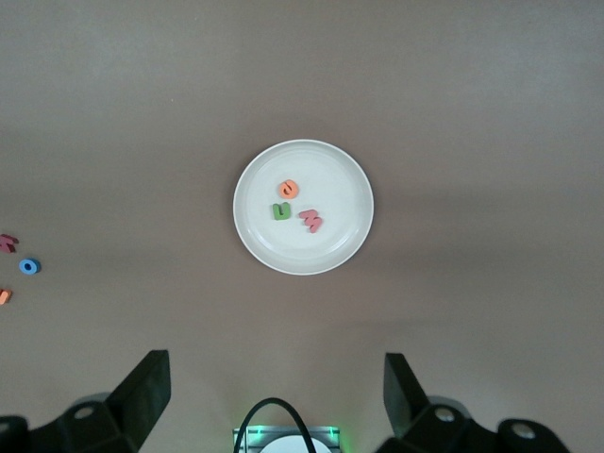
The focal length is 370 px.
How much is the width of the beige plate at pixel [335, 180]?
Answer:
about 0.201 metres
Tell me the distance from the viewpoint to the beige plate at pixel [335, 180].
Answer:
about 0.524 metres
